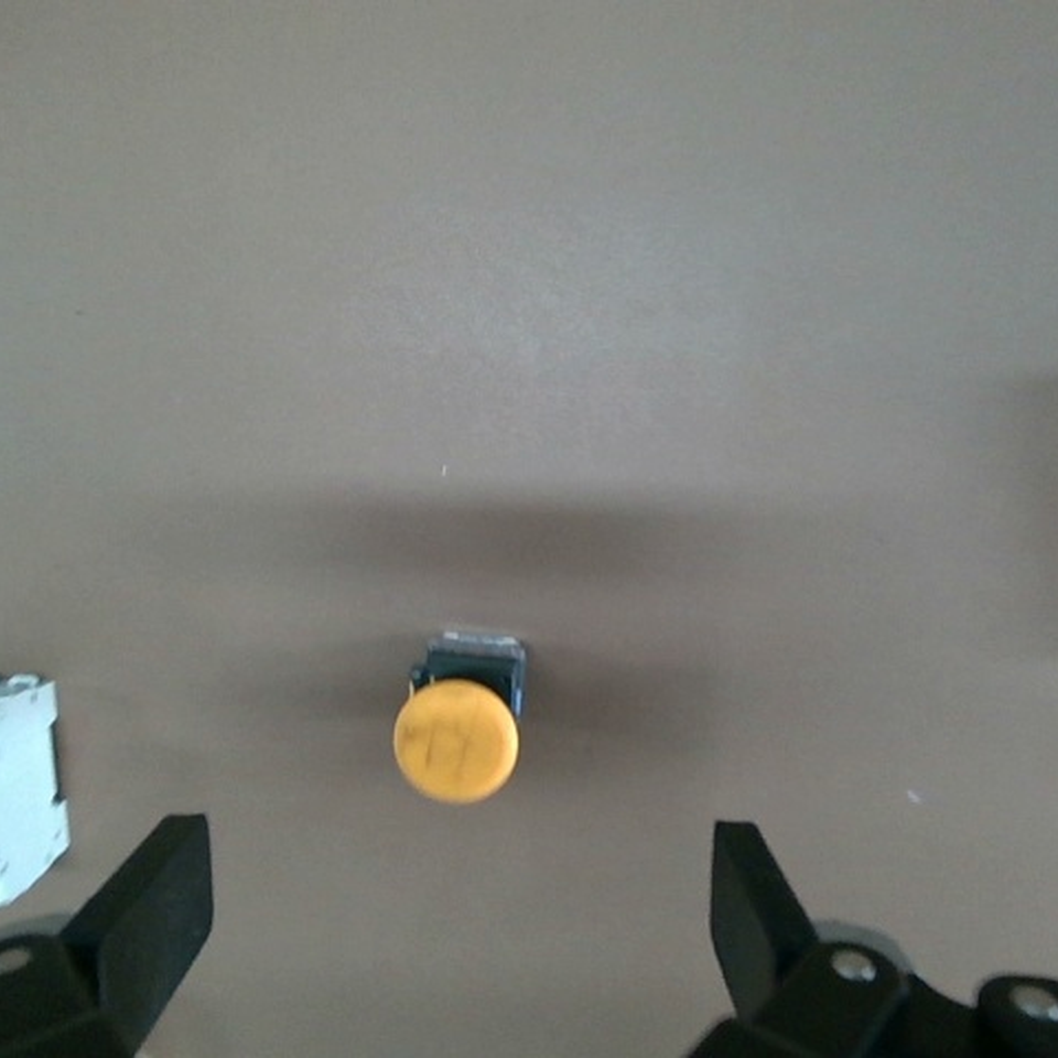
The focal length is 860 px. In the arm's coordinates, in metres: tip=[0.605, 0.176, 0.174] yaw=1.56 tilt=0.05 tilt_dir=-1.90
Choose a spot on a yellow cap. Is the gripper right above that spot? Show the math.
Yellow cap: at (455, 737)
Where the gripper would land: (510, 653)
Gap right in the picture ≈ -0.015 m
Gap up in the picture ≈ -0.014 m
Picture right, in the arm's axes = (cos(yaw), sin(yaw)) = (cos(1.56), sin(1.56)) = (0.011, 1.000)
Picture up, in the arm's axes = (-sin(yaw), cos(yaw)) = (-1.000, 0.011)
Move = gap right × picture right + gap up × picture up = -0.015 × (0.011, 1.000) + (-0.014) × (-1.000, 0.011) = (0.014, -0.015) m
New position = tip + move = (0.605, 0.176) + (0.014, -0.015) = (0.619, 0.161) m
Length of the move = √(0.014² + (-0.015)²) = 0.021 m
Lined up (within 0.02 m)? 0.021 ≥ 0.02, so no
